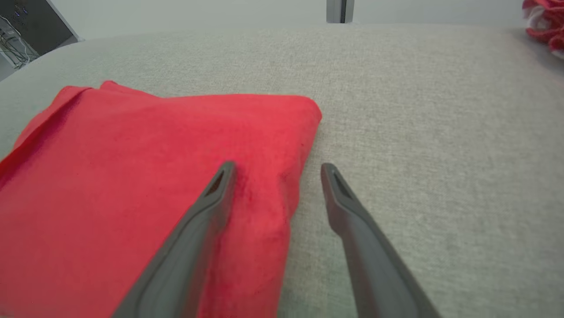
Q: Is the separation between the garment at (145,186) and the camera under 80 millimeters?
(A) No
(B) Yes
A: A
Q: Is the separation between pixel (201,102) and the camera under 100 millimeters?
(A) No
(B) Yes
A: A
Q: Is the separation between pixel (284,48) and the camera under 100 millimeters?
(A) No
(B) Yes
A: A
Q: Is the separation between pixel (117,115) and the camera under 220 millimeters?
(A) No
(B) Yes
A: B
